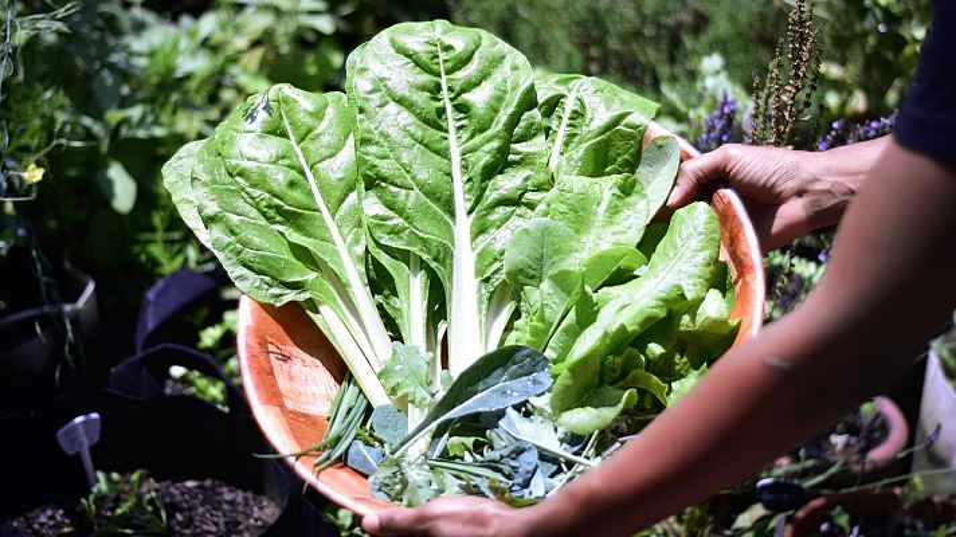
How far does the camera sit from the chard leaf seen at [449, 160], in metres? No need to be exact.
1.23 m.

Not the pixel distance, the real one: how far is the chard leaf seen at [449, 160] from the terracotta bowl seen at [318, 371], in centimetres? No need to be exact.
20 cm.

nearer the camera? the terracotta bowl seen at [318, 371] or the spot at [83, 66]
The terracotta bowl seen at [318, 371].

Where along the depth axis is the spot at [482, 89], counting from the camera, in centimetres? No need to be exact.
123 cm.

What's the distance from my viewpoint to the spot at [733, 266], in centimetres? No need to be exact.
116 cm.

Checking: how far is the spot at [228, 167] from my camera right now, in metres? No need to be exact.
1.21 m.

